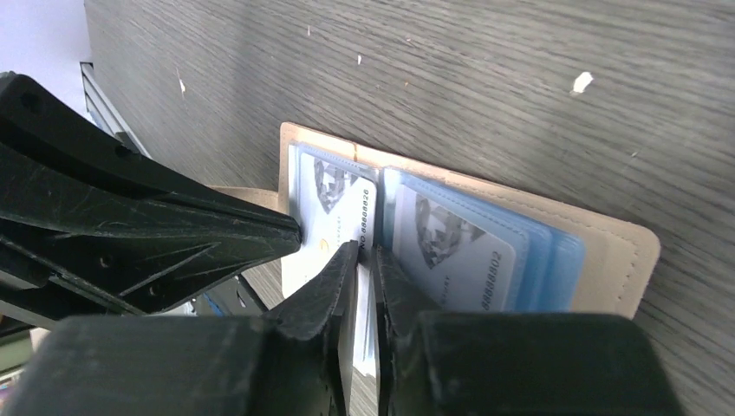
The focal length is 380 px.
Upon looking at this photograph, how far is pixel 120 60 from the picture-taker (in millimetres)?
392

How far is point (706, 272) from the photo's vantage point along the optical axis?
3.17 inches

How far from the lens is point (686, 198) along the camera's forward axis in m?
0.080

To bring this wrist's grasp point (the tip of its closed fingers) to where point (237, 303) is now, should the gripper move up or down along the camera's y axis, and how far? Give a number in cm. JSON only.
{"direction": "down", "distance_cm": 5.6}

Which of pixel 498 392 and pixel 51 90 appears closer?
pixel 498 392

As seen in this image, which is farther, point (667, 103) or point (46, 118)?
point (46, 118)

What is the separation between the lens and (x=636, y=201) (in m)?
0.087

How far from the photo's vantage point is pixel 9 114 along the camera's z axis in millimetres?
124

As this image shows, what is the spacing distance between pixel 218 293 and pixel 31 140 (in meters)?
0.205

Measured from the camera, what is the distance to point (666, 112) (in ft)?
0.263

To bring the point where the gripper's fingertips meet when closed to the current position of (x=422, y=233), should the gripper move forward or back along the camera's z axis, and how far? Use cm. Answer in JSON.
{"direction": "back", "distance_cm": 1.9}

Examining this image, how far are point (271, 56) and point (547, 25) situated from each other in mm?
133

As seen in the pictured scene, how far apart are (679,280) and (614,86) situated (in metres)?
0.047

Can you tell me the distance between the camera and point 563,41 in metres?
0.091

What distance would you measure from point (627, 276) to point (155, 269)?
17.6 centimetres

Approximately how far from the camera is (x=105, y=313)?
0.162 metres

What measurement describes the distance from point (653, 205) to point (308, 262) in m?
0.141

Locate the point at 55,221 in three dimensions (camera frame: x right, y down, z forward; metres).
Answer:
(-0.104, 0.004, 0.123)

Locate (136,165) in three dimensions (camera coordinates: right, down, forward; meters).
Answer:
(-0.096, -0.018, 0.153)

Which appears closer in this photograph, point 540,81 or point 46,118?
point 540,81

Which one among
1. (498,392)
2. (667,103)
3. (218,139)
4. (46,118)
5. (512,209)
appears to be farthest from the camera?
(218,139)

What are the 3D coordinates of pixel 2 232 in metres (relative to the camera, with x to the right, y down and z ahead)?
(-0.120, 0.008, 0.121)

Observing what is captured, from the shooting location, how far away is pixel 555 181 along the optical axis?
0.327 ft

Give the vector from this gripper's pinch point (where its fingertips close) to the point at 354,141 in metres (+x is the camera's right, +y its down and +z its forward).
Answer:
(-0.003, -0.044, 0.004)

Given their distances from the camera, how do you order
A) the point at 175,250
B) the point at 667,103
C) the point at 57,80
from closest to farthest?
the point at 667,103 < the point at 175,250 < the point at 57,80

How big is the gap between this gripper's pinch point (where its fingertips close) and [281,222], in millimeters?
48
